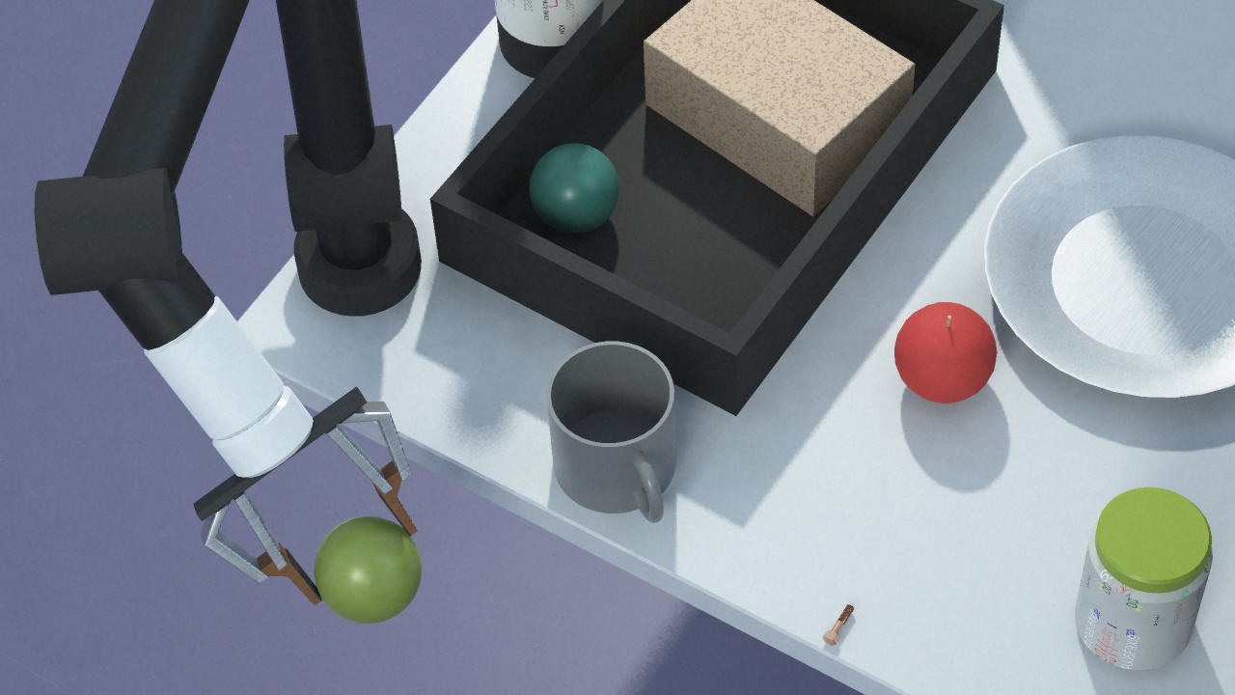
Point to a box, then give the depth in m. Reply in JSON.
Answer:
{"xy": [778, 90], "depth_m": 1.996}

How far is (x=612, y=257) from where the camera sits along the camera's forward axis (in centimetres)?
200.6

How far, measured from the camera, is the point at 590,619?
266.7 cm

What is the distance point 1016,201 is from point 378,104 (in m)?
1.211

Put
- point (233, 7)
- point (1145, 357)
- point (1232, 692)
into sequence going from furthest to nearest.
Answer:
point (1145, 357), point (1232, 692), point (233, 7)

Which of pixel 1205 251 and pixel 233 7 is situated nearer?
pixel 233 7

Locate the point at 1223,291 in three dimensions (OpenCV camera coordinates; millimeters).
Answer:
(440, -40, 1967)

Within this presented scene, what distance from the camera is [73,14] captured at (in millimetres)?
3153

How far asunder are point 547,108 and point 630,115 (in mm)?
87

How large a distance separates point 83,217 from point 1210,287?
838 mm

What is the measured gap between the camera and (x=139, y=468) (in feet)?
9.144

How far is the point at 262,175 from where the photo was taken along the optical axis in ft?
9.860

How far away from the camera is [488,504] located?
2.748 m

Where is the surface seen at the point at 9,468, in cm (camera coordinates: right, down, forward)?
(-62.7, 12.5, 279.3)

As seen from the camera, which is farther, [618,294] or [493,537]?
[493,537]

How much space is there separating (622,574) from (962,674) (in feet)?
3.027

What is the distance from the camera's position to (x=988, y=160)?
2050mm

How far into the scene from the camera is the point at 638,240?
201.4 centimetres

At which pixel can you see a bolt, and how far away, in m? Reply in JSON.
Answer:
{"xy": [837, 626], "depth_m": 1.815}
